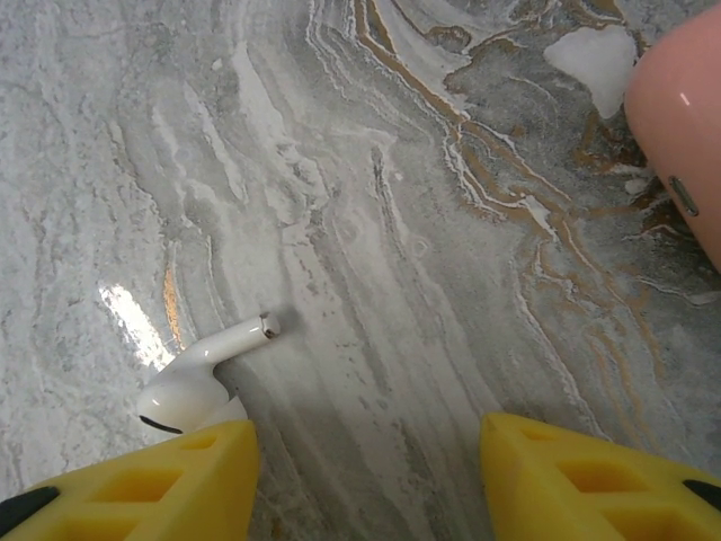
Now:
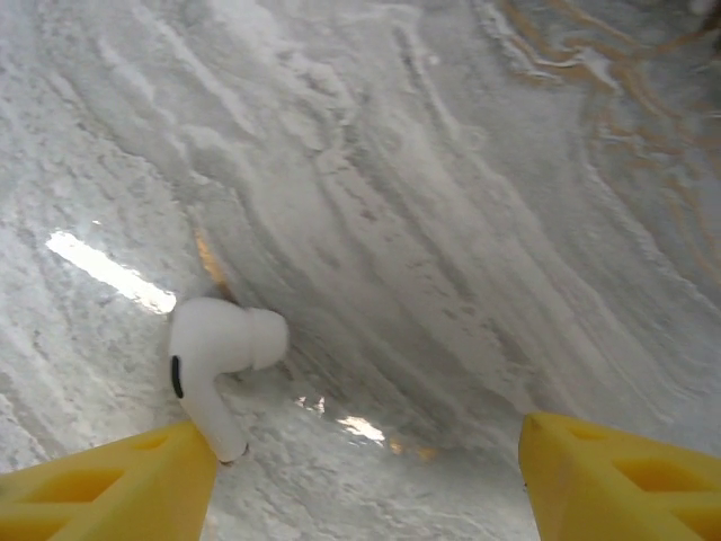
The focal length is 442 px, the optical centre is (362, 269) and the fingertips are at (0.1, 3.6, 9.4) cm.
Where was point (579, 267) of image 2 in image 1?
[499, 392]
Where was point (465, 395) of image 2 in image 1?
[361, 495]
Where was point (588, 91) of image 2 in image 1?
[527, 232]
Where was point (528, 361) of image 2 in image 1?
[431, 476]
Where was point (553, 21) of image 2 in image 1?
[504, 170]
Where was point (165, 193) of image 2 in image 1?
[156, 226]
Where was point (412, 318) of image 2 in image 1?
[327, 395]
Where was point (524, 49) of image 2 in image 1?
[476, 185]
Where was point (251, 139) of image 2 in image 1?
[237, 201]
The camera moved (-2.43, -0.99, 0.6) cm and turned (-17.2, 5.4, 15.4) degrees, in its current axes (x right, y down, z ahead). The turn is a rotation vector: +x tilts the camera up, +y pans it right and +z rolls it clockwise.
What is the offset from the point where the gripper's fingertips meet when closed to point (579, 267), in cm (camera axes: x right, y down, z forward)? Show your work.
Same point in image 1: (499, 392)
Lens distortion: small
Without the rotation = (499, 392) rotated by (17.2, -5.4, -15.4) degrees = (461, 223)
Shift in x = 461 - 579 = -118 px
Pixels from centre = 461 - 362 = 99 px
Depth = (focal length × move right - pixels from centre × move ahead) / shift = (442 × (-2.43) - 99 × 0.6) / (-118) = (-1074.06 - 59.4) / (-118) = -1133.46 / (-118) = 9.6 cm
Right of the camera = (x - centre x) × depth / focal length = (579 - 362) × 9.6 / 442 = 4.7 cm
Down from the camera = (y - centre y) × depth / focal length = (267 - 269) × 9.6 / 442 = 0.0 cm
Offset = (right, down, depth) - fingertips = (4.7, 0.0, 9.6) - (0.1, 3.6, 9.4) = (4.6, -3.6, 0.2) cm
Between the fingers? no
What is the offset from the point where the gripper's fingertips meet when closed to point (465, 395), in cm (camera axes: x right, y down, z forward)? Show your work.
Same point in image 1: (361, 495)
Lens distortion: small
Without the rotation = (361, 495) rotated by (17.2, -5.4, -15.4) degrees = (359, 346)
Shift in x = 359 - 465 = -106 px
Pixels from centre = 359 - 362 = -3 px
Depth = (focal length × move right - pixels from centre × move ahead) / shift = (442 × (-2.43) - (-3) × 0.6) / (-106) = (-1074.06 - (-1.8)) / (-106) = -1072.26 / (-106) = 10.1 cm
Right of the camera = (x - centre x) × depth / focal length = (465 - 362) × 10.1 / 442 = 2.4 cm
Down from the camera = (y - centre y) × depth / focal length = (395 - 269) × 10.1 / 442 = 2.9 cm
Offset = (right, down, depth) - fingertips = (2.4, 2.9, 10.1) - (0.1, 3.6, 9.4) = (2.3, -0.7, 0.7) cm
Between the fingers? maybe
